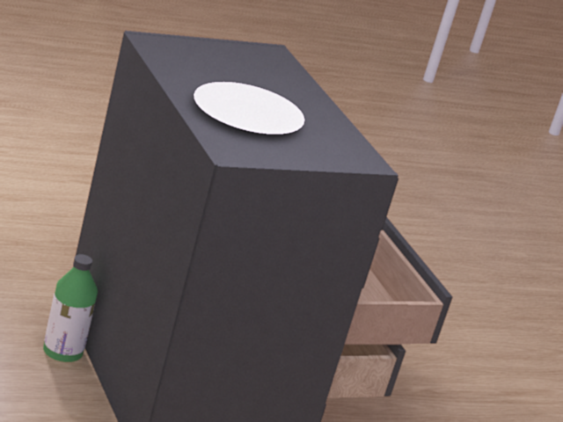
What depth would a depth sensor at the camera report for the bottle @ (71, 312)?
about 248 centimeters
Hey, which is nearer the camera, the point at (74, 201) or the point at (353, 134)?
the point at (353, 134)
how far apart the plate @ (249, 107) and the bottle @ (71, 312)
about 48 centimeters
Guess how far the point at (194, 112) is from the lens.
about 223 centimeters
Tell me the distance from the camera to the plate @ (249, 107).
about 229 centimeters
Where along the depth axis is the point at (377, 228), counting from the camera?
about 225 centimeters
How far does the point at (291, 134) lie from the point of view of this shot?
about 225 centimeters
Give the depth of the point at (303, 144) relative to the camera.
about 223 centimeters
